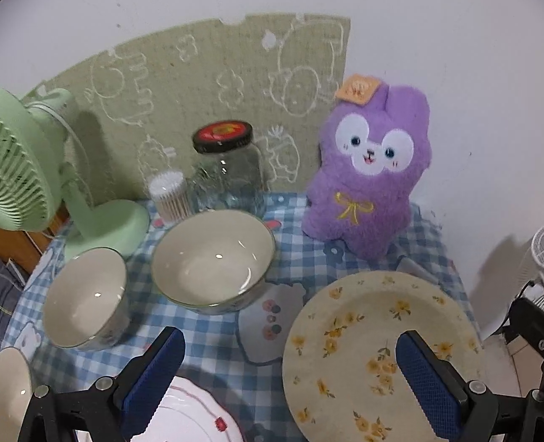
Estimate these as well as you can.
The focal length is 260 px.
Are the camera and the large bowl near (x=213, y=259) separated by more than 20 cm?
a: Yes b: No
a: Yes
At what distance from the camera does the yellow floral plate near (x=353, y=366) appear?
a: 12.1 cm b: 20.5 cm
b: 20.5 cm
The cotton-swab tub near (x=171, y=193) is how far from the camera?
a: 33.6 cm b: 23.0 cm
a: 33.6 cm
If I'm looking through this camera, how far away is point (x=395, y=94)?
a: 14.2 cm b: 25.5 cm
b: 25.5 cm
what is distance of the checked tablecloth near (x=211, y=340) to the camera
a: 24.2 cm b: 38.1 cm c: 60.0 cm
a: 24.2 cm
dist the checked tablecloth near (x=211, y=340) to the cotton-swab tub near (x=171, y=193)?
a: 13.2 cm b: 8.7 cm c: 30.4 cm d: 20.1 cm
d: 20.1 cm
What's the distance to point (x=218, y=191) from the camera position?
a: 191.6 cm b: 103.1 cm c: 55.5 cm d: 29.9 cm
d: 29.9 cm
